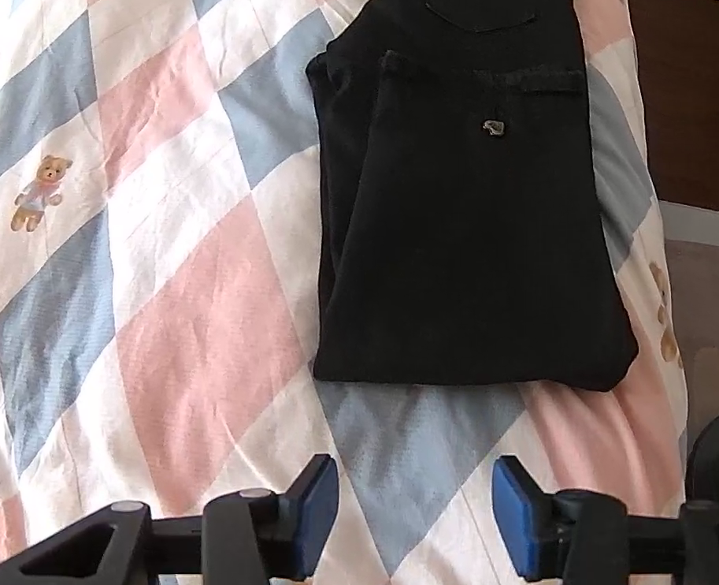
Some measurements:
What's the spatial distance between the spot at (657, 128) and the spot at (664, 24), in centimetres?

About 47.9 cm

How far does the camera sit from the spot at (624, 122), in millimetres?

About 420 mm

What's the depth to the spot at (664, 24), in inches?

About 54.3 in

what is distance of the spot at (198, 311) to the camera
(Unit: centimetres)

About 35.3 cm

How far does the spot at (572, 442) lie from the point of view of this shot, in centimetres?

About 29.6 cm

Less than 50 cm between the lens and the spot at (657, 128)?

No

